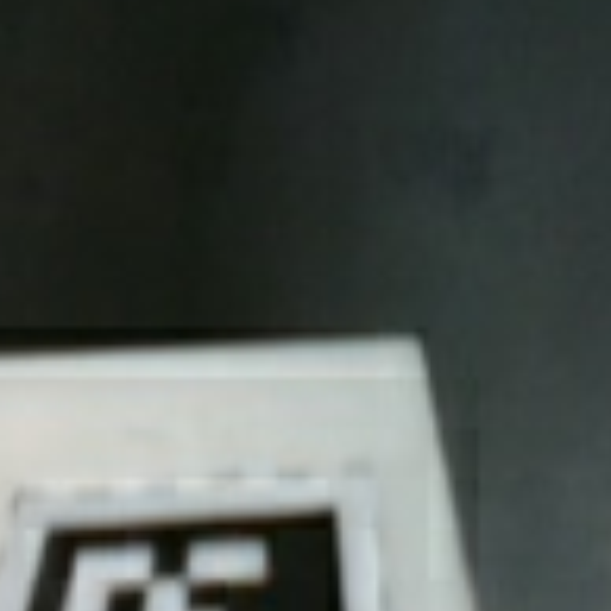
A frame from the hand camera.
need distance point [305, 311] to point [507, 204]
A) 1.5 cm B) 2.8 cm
B
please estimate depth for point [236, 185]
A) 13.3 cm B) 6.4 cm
A
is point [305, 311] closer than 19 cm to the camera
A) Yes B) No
A
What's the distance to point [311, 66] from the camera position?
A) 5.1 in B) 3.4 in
A
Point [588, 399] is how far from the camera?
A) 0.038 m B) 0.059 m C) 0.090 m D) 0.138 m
D
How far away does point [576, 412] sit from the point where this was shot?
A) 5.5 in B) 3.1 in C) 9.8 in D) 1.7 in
A
